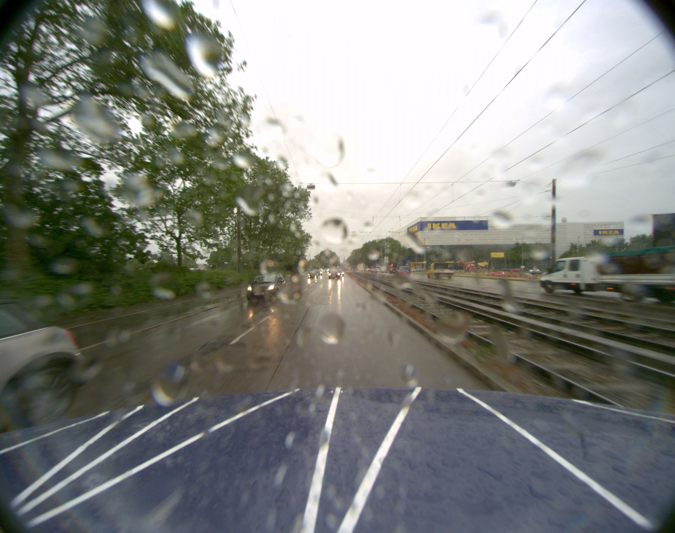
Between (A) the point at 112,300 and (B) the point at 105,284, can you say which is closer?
(A) the point at 112,300

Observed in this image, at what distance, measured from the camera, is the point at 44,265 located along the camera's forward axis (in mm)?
10152

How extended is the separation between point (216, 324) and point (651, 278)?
17406 mm

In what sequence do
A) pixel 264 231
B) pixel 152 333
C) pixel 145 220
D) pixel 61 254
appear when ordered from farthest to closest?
pixel 264 231
pixel 145 220
pixel 61 254
pixel 152 333

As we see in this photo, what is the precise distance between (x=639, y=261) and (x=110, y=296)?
77.0 feet

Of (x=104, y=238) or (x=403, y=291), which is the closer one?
(x=104, y=238)

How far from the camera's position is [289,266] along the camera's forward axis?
60496 millimetres

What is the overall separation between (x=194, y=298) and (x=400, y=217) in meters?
21.0

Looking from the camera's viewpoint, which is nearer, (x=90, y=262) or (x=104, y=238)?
(x=104, y=238)

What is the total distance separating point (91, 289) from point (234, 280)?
510 inches

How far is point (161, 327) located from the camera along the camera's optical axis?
754cm

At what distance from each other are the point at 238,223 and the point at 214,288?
47.0 ft

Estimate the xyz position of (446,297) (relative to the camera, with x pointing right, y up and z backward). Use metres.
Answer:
(5.99, -1.58, -13.17)

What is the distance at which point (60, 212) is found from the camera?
30.8ft

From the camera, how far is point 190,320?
8.79 m

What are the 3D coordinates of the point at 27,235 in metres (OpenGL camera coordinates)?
(-11.31, 1.21, -8.62)

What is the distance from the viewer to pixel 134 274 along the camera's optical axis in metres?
12.9

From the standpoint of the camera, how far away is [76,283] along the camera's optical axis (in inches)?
384

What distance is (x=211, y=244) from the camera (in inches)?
709

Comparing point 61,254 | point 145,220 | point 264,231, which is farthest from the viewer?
point 264,231

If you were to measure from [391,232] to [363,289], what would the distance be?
11.4 metres

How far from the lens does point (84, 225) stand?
9.99 meters

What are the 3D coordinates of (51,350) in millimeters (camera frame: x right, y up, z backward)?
(-3174, -899, -2621)
